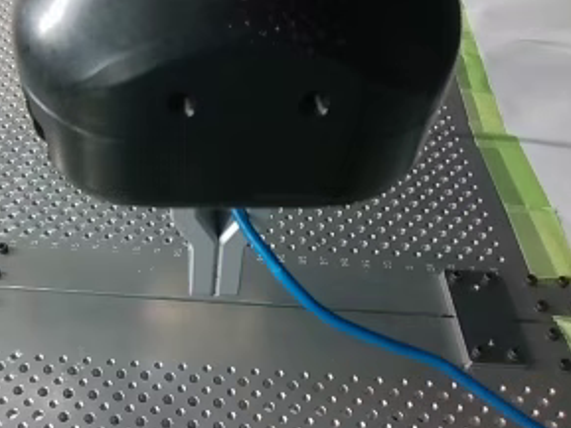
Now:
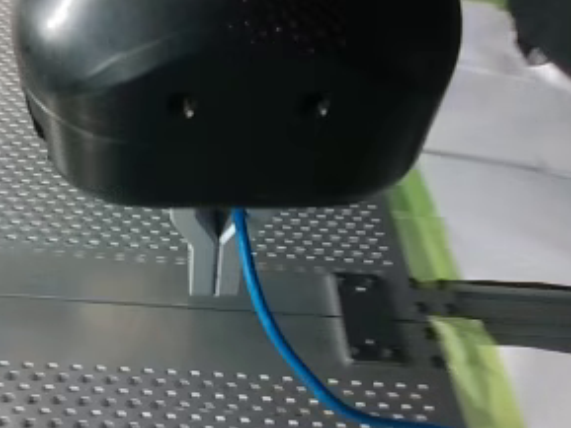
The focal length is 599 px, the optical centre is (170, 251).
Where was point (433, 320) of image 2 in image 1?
[558, 320]
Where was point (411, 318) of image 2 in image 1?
[534, 318]
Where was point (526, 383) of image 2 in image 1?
out of view
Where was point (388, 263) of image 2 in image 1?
[502, 259]
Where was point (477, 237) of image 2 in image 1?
out of view
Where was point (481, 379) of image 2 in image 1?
out of view
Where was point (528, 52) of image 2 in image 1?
out of view
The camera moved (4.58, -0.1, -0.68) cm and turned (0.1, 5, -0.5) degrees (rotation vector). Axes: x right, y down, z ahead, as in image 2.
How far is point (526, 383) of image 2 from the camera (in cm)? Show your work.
In image 1: out of view, so can't triangulate
Estimated depth ≈ 53.2 cm
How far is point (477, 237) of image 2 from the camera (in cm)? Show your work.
In image 1: out of view, so can't triangulate
Estimated depth ≈ 65.2 cm
